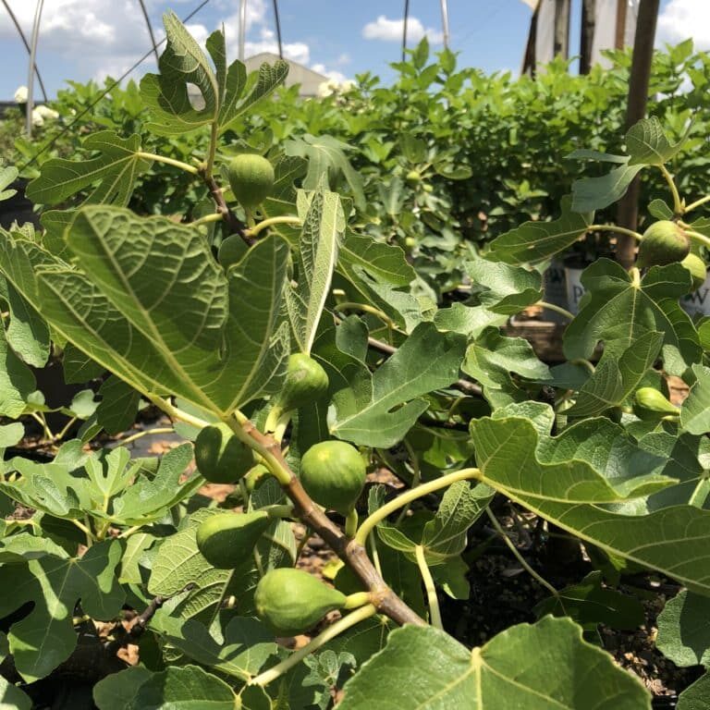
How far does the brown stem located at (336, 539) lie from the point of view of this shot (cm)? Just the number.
49.4
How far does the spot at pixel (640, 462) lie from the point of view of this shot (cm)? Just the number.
48.6
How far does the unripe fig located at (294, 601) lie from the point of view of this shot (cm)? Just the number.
46.7
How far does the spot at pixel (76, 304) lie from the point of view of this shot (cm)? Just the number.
41.1
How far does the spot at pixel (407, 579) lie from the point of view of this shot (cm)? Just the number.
66.6
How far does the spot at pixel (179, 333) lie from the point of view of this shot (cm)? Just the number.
41.2
